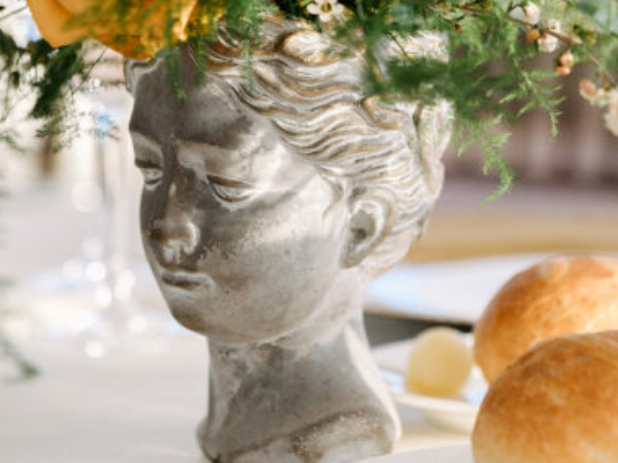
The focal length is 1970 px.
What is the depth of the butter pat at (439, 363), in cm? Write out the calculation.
Edges: (440, 327), (440, 399)
True size ≈ 3.9 cm
Apparent size = 399 − 327 = 72 px
Depth = focal length × true size ÷ apparent size = 1970 × 3.9 ÷ 72 = 106.7 cm
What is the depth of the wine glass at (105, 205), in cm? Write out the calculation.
Edges: (101, 69), (155, 345)
True size ≈ 19.5 cm
Apparent size = √((155 − 101)² + (345 − 69)²) = 281 px
Depth = focal length × true size ÷ apparent size = 1970 × 19.5 ÷ 281 = 136.7 cm
